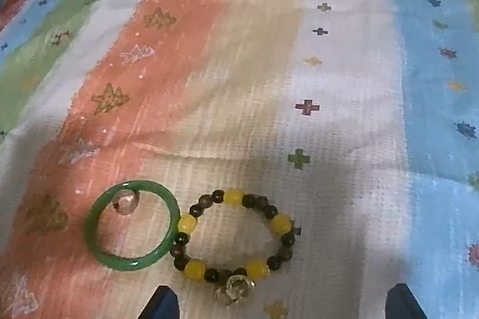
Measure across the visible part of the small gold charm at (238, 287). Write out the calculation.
Physical size ≈ 2.4 cm
Edges: (220, 303), (249, 278)
Size in pixels = √((249 − 220)² + (303 − 278)²) = 38 px
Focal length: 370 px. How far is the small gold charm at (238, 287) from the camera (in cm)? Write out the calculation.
Distance = focal length × physical size / size in pixels = 370 × 2.4 / 38 = 23.4 cm
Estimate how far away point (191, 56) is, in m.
0.338
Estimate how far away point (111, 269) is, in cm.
23.2
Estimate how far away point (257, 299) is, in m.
0.225
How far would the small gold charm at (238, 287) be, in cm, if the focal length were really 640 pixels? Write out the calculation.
Distance = focal length × physical size / size in pixels = 640 × 2.4 / 38 = 40.4 cm
